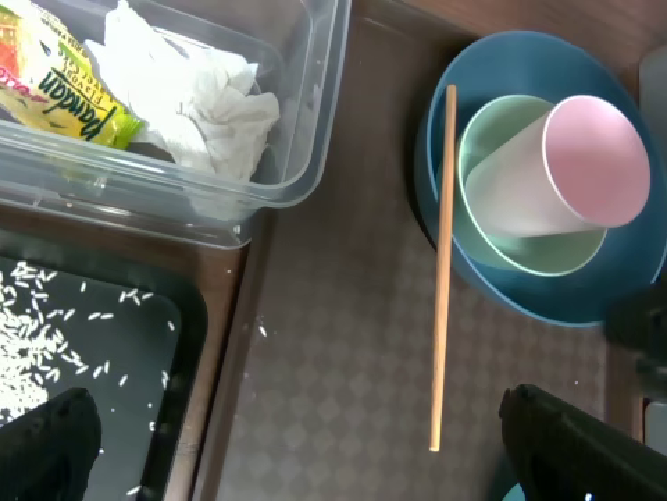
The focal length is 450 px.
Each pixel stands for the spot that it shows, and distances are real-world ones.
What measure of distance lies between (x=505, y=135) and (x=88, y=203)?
26.6 cm

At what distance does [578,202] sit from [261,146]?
6.87 inches

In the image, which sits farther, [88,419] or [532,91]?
[532,91]

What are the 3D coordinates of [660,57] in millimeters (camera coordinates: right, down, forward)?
(285, -169, 416)

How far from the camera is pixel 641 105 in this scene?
0.420 m

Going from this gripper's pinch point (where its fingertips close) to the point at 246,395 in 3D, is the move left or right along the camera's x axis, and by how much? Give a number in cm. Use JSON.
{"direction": "left", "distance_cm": 4.1}

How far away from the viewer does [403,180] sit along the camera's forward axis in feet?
1.050

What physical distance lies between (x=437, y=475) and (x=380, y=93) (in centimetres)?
25.8

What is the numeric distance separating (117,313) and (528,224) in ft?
0.797

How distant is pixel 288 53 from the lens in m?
0.278

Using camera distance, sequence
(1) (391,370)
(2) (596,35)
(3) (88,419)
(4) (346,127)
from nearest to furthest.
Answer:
(3) (88,419)
(1) (391,370)
(4) (346,127)
(2) (596,35)

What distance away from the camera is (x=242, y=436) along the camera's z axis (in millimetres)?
247

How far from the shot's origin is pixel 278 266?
0.273 meters

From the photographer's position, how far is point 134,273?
23.9 centimetres

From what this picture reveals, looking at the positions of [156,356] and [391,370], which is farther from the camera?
[391,370]

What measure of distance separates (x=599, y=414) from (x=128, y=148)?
1.205 ft

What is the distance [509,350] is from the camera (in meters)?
0.326

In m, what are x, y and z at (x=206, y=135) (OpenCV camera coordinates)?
(-0.069, -0.062, 0.238)

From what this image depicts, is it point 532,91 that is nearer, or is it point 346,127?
point 346,127

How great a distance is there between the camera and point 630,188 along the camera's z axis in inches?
10.47

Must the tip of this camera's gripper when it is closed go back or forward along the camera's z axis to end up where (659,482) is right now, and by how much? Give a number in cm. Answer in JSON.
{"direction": "back", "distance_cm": 3.4}

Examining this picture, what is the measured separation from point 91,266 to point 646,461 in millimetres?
241

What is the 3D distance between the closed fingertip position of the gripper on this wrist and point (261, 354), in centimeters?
17.1

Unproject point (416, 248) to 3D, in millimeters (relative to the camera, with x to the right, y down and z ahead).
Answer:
(56, -1, 313)

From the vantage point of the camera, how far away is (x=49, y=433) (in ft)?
0.243

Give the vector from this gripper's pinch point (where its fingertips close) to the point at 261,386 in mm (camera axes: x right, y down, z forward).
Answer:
(-33, 44, 162)

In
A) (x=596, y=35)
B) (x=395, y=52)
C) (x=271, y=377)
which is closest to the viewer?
(x=271, y=377)
